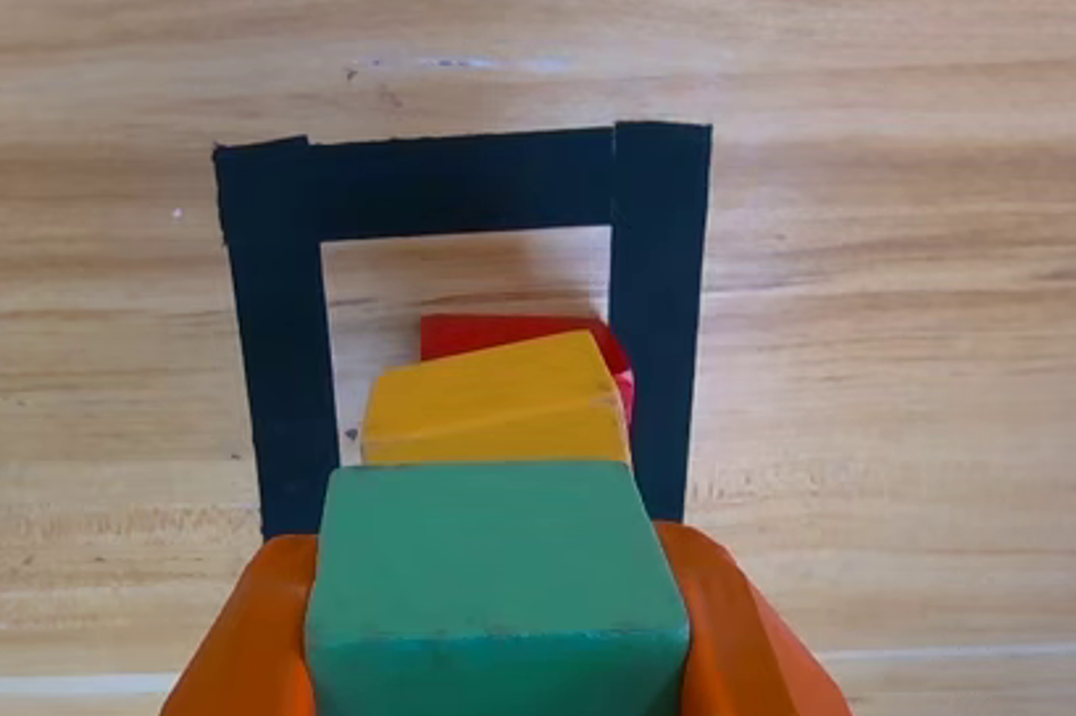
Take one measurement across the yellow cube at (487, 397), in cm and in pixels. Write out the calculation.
Actual span ≈ 4.2 cm
Endpoints: (372, 397), (619, 397)
Span in pixels = 619 − 372 = 247 px
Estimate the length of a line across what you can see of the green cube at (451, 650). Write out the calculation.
Actual span ≈ 4.2 cm
Endpoints: (306, 650), (685, 650)
Span in pixels = 685 − 306 = 379 px
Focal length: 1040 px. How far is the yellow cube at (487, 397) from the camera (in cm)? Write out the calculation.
Distance = focal length × actual span ÷ span in pixels = 1040 × 4.2 ÷ 247 = 17.7 cm
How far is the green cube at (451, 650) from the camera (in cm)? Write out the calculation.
Distance = focal length × actual span ÷ span in pixels = 1040 × 4.2 ÷ 379 = 11.5 cm
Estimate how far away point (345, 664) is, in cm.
11.5
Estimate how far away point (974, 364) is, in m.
0.232
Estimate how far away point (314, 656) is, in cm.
11.5
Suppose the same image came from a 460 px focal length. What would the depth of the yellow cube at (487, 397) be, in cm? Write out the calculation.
Distance = focal length × actual span ÷ span in pixels = 460 × 4.2 ÷ 247 = 7.8 cm
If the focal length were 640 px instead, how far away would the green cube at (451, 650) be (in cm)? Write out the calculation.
Distance = focal length × actual span ÷ span in pixels = 640 × 4.2 ÷ 379 = 7.1 cm
